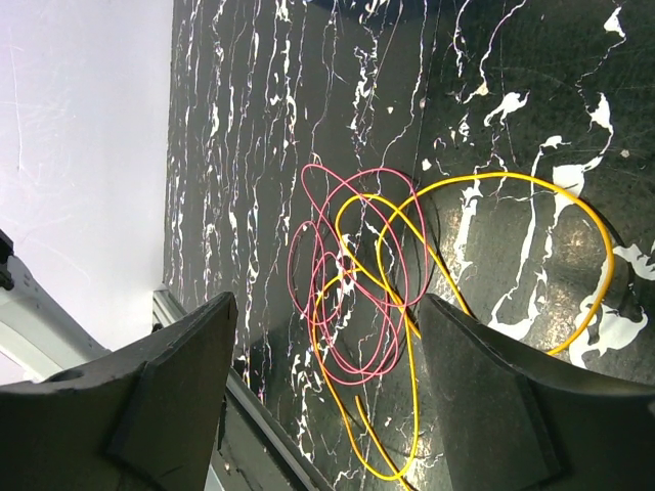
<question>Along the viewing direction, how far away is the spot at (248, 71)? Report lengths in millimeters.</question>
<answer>~426 mm</answer>
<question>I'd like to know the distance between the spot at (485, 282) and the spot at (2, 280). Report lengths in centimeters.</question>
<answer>~38.1 cm</answer>
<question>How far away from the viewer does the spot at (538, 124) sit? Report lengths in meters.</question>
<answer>~0.178 m</answer>
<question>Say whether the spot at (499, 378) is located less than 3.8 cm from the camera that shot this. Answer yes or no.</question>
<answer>No</answer>
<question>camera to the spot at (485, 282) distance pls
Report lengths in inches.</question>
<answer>~7.9 in</answer>
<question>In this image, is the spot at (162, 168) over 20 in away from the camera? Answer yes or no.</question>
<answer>Yes</answer>
